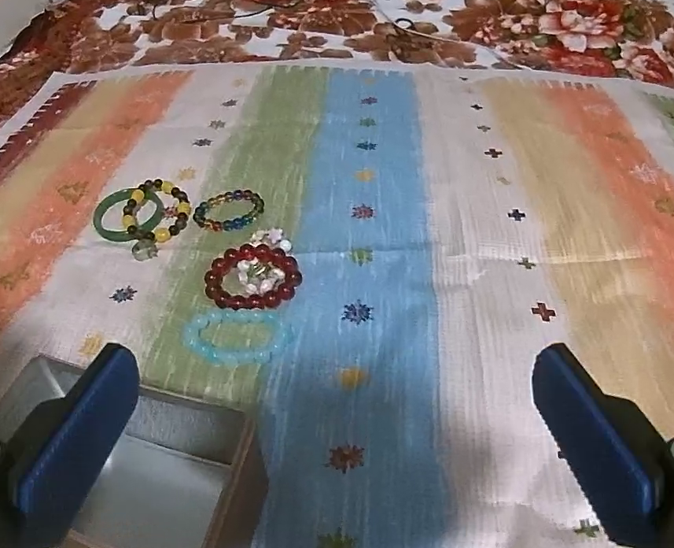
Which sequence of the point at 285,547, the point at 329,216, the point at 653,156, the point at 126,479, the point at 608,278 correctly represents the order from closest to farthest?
the point at 285,547, the point at 126,479, the point at 608,278, the point at 329,216, the point at 653,156

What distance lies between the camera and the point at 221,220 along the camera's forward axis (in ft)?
1.46

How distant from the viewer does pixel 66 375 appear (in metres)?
0.25

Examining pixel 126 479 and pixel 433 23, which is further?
pixel 433 23

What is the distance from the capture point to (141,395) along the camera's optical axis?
0.805ft

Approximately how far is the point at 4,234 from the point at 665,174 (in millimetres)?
765

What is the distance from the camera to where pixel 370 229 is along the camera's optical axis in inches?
16.75

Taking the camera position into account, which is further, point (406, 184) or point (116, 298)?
point (406, 184)

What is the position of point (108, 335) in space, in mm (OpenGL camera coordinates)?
(-175, -51, -341)

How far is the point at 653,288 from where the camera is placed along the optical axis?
355 millimetres

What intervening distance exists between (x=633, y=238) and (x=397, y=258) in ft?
0.77

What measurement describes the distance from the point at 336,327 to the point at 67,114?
576mm

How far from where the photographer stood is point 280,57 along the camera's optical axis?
2.430 ft

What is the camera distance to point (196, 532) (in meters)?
0.23

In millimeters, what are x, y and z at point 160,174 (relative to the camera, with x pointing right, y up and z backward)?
(-196, 106, -500)

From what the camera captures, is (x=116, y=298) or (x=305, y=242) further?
(x=305, y=242)

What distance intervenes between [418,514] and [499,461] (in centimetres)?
5.9

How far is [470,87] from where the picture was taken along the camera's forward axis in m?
0.64

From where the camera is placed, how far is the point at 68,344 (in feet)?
1.09

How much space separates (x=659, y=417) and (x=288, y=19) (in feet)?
2.90

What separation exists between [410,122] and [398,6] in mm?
465

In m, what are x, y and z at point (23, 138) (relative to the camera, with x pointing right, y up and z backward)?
(-0.470, 0.186, -0.589)

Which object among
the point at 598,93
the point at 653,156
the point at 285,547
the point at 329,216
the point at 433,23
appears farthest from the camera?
the point at 433,23
